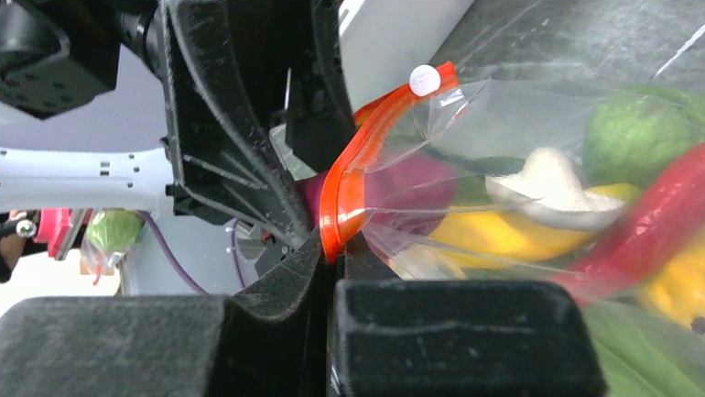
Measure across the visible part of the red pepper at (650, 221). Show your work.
True size: about 3.7 cm
Opposite edges: (634, 204), (678, 250)
Size in pixels = sqrt((678 - 634)^2 + (250 - 204)^2) = 64 px
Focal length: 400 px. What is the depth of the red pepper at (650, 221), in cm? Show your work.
Distance = focal length * true size / size in pixels = 400 * 3.7 / 64 = 23.1 cm
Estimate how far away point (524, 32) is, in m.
0.36
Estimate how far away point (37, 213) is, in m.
1.27
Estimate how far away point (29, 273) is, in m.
2.54
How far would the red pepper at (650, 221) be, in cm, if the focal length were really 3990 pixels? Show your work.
Distance = focal length * true size / size in pixels = 3990 * 3.7 / 64 = 230.7 cm
